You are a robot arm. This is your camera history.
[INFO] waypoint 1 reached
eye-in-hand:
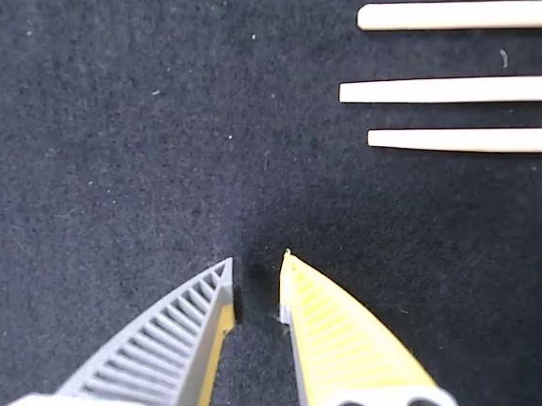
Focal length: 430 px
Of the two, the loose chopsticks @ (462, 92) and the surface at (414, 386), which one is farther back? the loose chopsticks @ (462, 92)
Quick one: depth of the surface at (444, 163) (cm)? about 11.4 centimetres
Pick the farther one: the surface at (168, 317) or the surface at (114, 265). the surface at (114, 265)
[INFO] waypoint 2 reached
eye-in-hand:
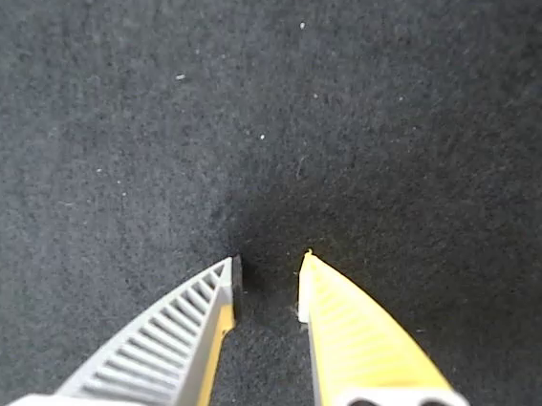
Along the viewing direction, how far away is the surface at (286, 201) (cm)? about 11.2 centimetres
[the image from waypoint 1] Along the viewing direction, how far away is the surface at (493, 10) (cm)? about 10.6 centimetres
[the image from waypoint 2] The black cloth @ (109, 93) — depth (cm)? about 10.8 centimetres
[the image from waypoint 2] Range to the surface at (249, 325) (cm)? about 12.2 centimetres
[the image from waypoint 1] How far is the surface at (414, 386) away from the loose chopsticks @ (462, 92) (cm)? about 7.3 centimetres
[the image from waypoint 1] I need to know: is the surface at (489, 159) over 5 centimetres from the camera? yes
